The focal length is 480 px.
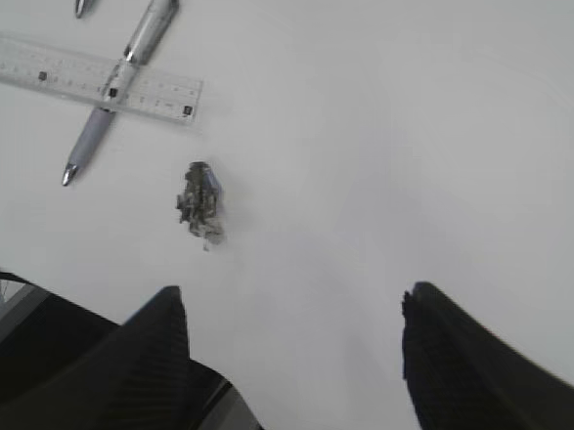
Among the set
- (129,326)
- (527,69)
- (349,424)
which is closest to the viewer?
(129,326)

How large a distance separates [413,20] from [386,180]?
0.096 metres

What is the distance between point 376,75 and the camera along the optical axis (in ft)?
0.938

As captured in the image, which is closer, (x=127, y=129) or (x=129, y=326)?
(x=129, y=326)

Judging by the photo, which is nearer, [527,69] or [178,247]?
[527,69]

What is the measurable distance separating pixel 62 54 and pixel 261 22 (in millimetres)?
128

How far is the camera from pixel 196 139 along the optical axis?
11.98 inches

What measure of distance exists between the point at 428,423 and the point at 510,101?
0.228 m

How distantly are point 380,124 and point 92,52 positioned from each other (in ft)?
0.617

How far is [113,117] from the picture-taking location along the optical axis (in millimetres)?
309

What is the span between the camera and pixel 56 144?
0.316 meters

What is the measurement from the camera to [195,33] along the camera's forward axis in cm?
29.9

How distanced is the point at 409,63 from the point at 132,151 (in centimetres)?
18.1

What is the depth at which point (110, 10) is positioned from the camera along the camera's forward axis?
0.304 meters

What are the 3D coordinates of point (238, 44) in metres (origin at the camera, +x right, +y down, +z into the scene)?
(-0.030, -0.106, 0.296)

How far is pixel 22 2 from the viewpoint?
1.020 feet

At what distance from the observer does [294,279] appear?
0.303 meters

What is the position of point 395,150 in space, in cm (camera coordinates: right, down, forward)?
(6.6, -3.9, 28.8)

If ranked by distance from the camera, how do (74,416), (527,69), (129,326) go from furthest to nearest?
(527,69)
(129,326)
(74,416)

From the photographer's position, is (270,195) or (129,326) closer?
(129,326)

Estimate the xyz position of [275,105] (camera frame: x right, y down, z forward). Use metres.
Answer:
(-0.007, -0.068, 0.296)

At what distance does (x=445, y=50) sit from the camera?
0.916ft

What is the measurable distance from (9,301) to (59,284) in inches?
22.82
